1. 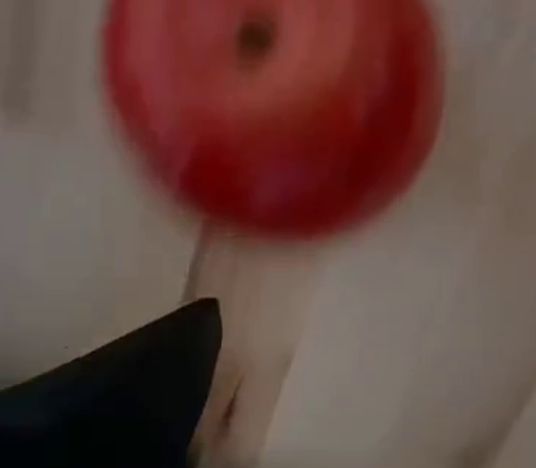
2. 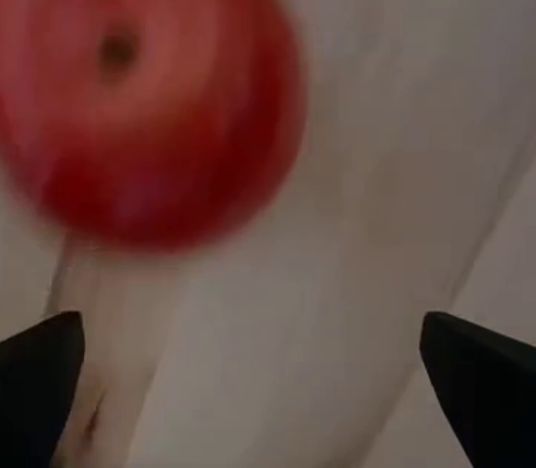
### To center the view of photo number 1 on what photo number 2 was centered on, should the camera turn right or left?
Right

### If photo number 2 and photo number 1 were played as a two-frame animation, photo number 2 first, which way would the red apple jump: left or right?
Right

